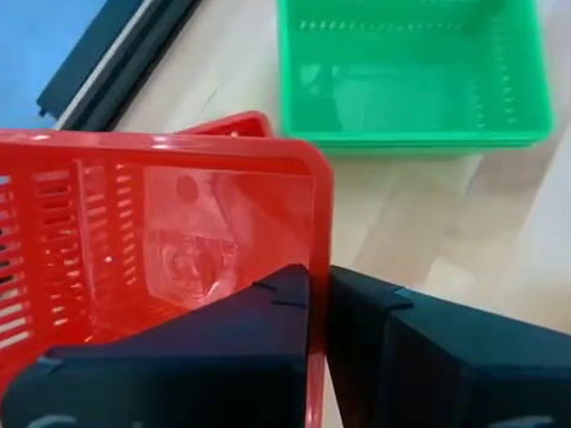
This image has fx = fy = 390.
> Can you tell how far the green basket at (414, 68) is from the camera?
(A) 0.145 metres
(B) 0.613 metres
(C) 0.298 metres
C
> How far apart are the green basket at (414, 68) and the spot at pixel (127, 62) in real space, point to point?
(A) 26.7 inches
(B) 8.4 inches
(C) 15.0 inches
B
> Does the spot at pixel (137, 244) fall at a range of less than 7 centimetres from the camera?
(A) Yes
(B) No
B
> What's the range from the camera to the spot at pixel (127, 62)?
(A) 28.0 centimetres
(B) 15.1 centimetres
A
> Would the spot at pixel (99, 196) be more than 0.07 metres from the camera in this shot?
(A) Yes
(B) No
A
